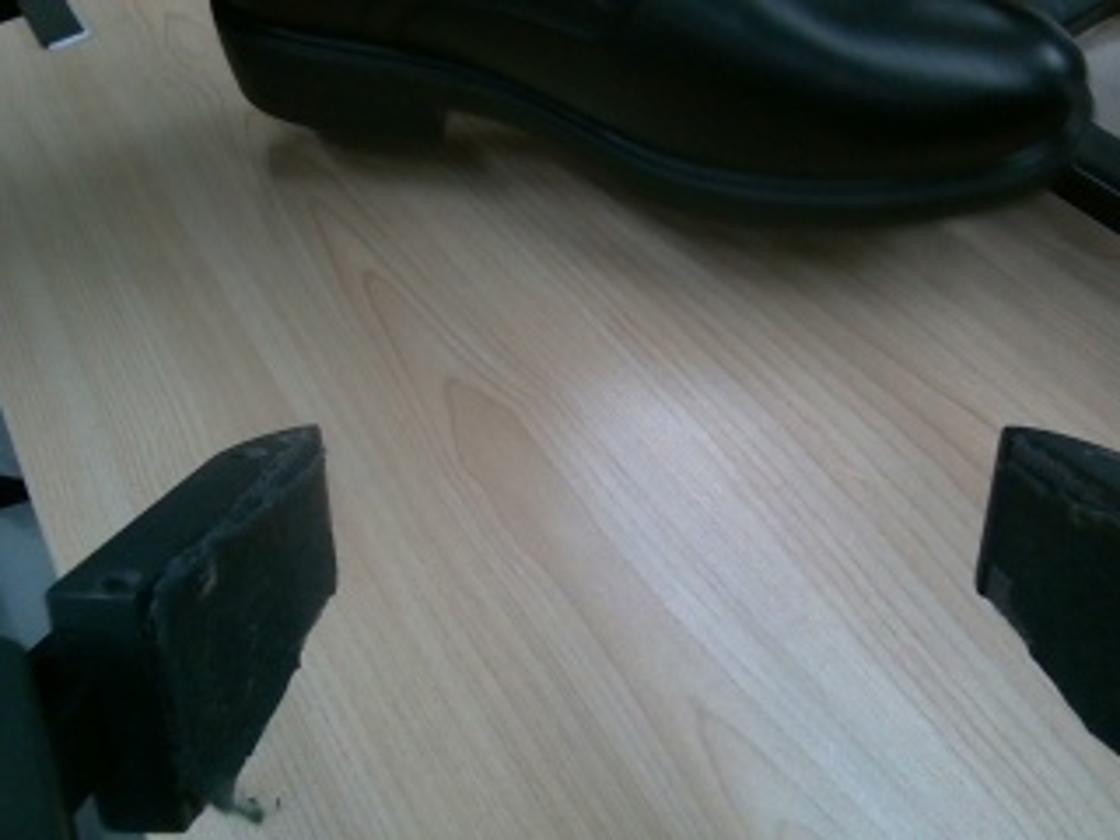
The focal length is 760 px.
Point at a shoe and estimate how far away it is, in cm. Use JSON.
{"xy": [848, 110], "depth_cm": 21.1}
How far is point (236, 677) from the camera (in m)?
0.072
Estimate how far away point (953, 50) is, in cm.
20.9
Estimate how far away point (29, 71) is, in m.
0.350
